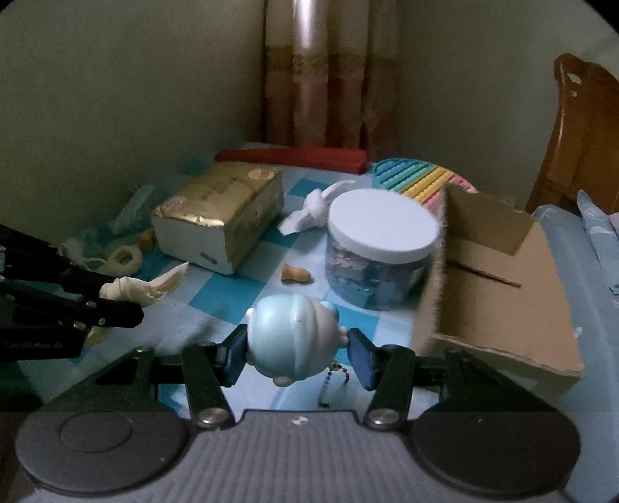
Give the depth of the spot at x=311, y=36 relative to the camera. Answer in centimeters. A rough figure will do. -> Roughly 45 centimeters from the viewpoint.
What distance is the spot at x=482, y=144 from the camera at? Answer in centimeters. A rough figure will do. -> 92 centimeters or so.
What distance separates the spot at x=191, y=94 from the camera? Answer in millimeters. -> Roughly 429 millimeters from the viewpoint.
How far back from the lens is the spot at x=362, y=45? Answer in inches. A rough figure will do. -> It's roughly 21 inches from the lens.
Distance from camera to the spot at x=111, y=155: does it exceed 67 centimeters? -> nope
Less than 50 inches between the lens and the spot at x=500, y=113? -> yep
